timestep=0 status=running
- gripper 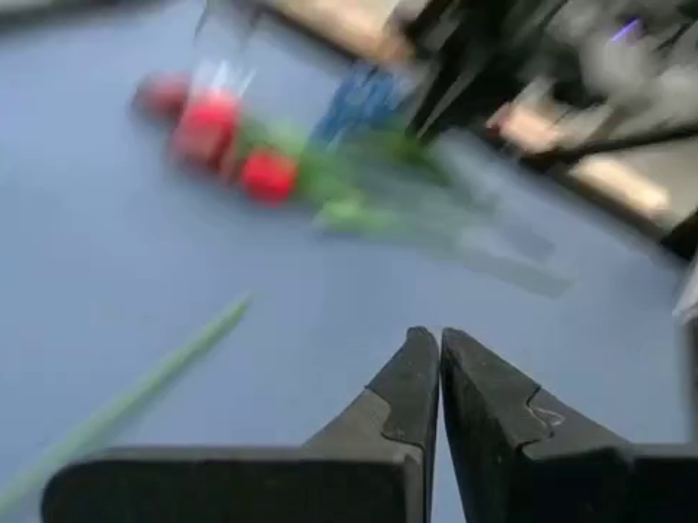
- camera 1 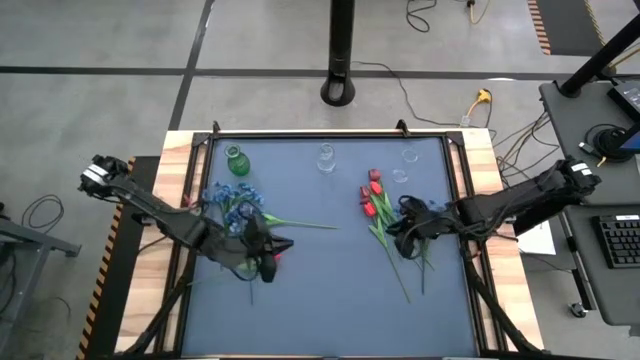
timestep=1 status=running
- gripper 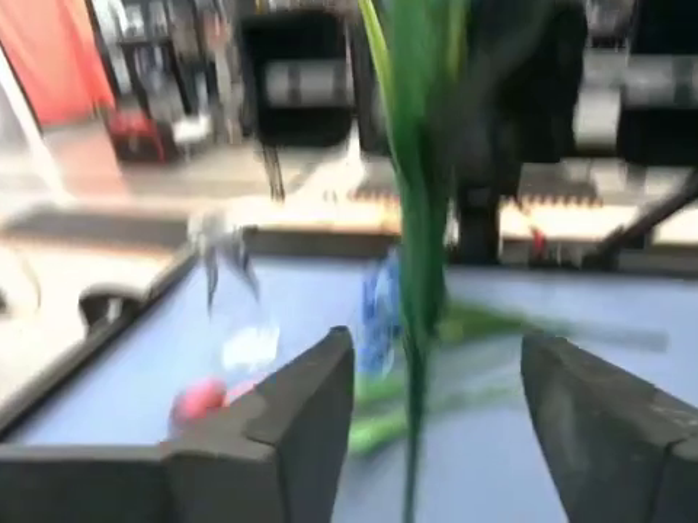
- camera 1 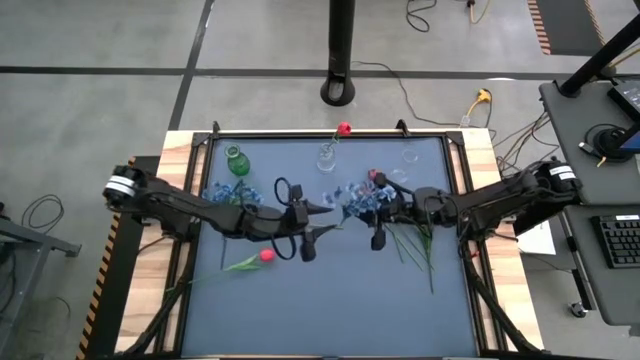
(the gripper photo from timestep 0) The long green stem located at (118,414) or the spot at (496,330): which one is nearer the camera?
The long green stem located at (118,414).

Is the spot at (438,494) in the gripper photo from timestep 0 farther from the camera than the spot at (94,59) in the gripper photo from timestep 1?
No.

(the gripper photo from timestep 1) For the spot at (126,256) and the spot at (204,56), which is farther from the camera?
The spot at (204,56).

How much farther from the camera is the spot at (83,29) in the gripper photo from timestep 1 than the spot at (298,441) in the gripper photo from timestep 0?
4.513 metres.

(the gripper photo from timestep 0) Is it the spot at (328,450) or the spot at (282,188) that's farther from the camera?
The spot at (282,188).

